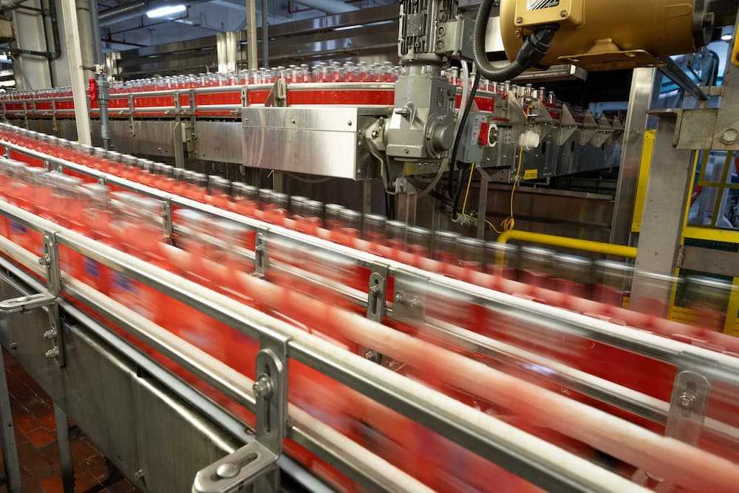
The true length of the metal clamp at pixel (53, 290), not its pixel size, is 0.22m.
In this photo, of the metal clamp at pixel (53, 290) and the yellow pipe at pixel (569, 244), the one closer to the camera is the metal clamp.
